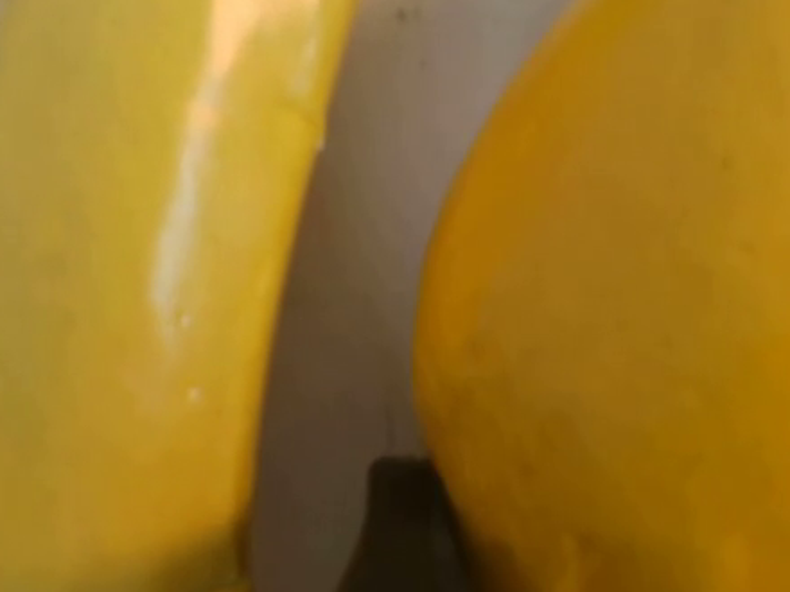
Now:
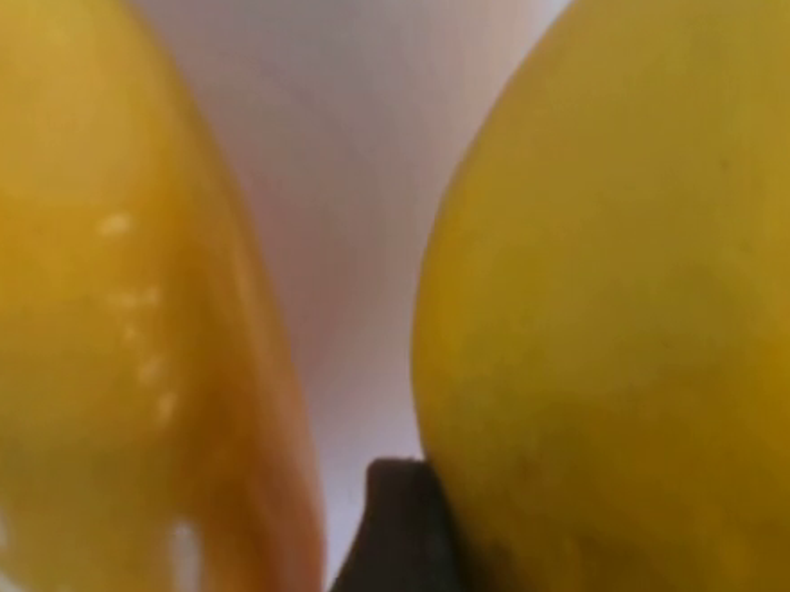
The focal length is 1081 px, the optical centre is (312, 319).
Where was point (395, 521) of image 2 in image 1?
on the gripper
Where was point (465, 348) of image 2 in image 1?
moved
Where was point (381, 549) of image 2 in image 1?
on the gripper
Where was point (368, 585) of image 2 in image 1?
on the gripper
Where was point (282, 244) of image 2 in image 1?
out of view
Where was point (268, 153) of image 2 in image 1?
out of view
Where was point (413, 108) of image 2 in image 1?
out of view
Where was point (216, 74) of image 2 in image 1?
out of view
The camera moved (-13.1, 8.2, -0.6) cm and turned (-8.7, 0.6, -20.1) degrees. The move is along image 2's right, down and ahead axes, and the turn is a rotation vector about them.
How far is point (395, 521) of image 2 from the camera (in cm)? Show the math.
In image 1: it moves with the camera, so can't triangulate
Depth ≈ 9.6 cm
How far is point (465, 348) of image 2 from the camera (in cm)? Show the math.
In image 1: it moved, so can't triangulate
Depth ≈ 9.8 cm
